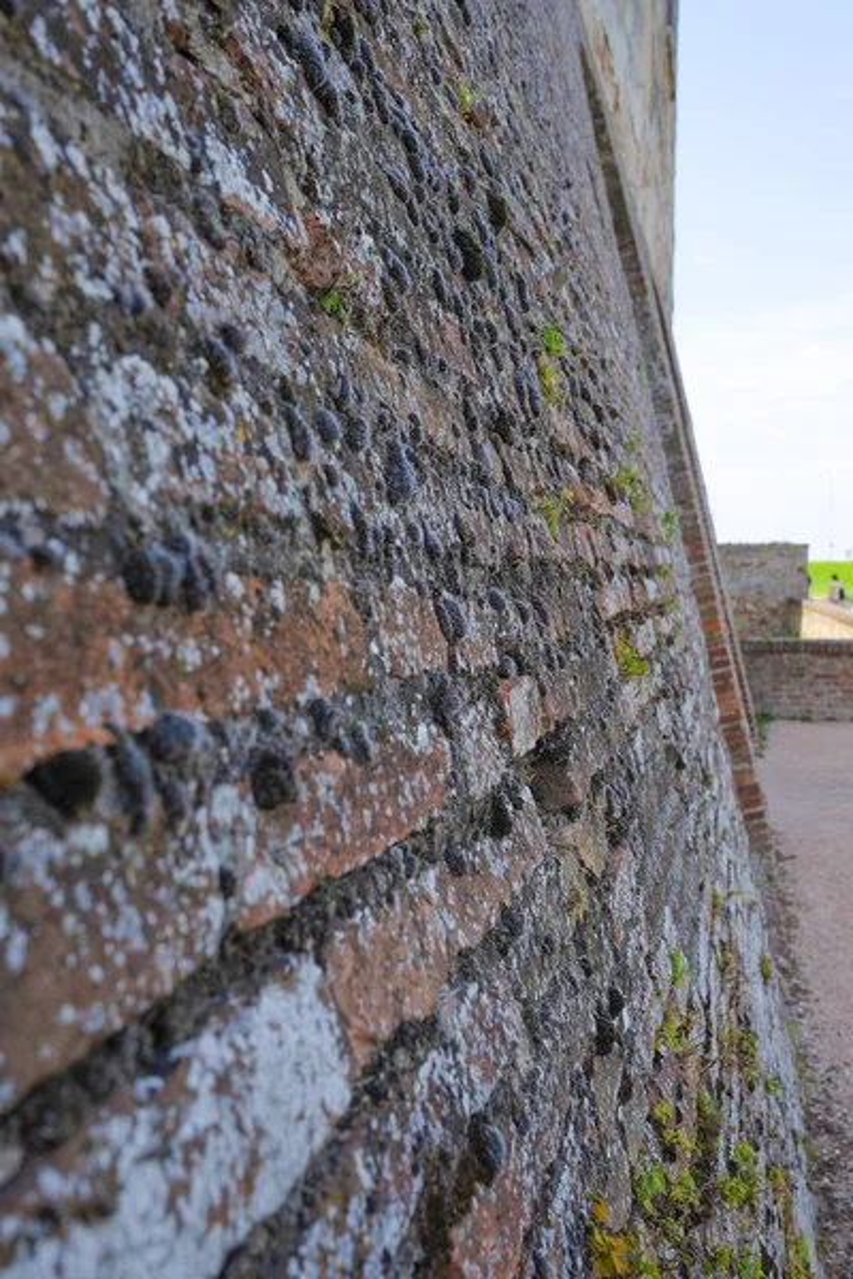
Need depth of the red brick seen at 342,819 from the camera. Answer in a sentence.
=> The estimated depth of the red brick seen at 342,819 from the camera is 0.613 metres.
